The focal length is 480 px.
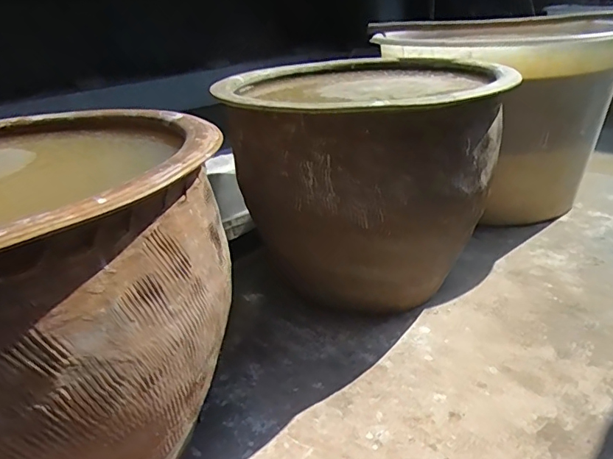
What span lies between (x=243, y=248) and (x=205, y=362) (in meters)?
1.081

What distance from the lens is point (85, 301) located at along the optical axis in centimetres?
65.0

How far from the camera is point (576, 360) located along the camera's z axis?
1345 mm

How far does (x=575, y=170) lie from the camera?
2.046 m

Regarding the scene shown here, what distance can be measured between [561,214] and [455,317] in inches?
38.01

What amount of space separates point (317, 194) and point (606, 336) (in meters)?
0.985

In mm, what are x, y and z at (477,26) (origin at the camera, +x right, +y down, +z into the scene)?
(760, -903, 2122)

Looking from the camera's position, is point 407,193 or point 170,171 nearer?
point 170,171

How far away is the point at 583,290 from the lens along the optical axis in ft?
5.496

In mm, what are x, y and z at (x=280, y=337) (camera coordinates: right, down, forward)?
(-83, 347, 1556)

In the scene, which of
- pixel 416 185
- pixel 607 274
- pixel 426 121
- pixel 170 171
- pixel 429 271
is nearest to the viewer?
pixel 170 171

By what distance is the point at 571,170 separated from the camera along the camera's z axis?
2.045 metres

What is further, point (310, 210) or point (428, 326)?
point (428, 326)

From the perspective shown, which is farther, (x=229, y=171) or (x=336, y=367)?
(x=229, y=171)

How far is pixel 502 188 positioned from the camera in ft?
6.572

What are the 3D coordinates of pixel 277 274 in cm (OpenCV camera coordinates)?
(-10.6, 16.5, 179.3)

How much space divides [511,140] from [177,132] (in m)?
1.386

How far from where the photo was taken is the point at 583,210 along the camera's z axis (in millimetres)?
2273

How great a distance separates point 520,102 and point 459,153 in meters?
0.766

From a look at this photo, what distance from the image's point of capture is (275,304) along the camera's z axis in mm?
1720

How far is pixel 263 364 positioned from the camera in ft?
4.731

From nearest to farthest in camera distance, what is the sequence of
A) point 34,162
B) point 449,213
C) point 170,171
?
point 170,171
point 34,162
point 449,213

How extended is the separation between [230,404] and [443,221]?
30.30 inches
